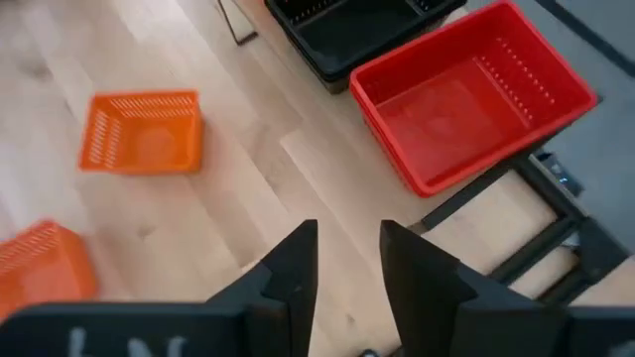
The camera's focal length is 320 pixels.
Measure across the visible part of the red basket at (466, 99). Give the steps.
Real size ≈ 15.6 cm
Edge pixels: (380, 140), (554, 50)
Size in pixels = √((554 − 380)² + (140 − 50)²) = 196 px
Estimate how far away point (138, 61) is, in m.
0.530
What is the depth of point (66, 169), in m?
0.483
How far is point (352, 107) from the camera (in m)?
0.328
